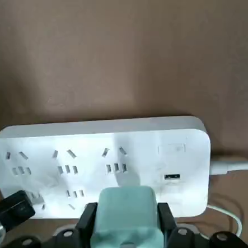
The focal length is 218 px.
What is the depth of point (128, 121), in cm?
17.5
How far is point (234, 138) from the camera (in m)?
0.188
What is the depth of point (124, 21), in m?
0.152
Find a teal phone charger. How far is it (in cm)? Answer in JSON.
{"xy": [126, 220], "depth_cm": 12.5}
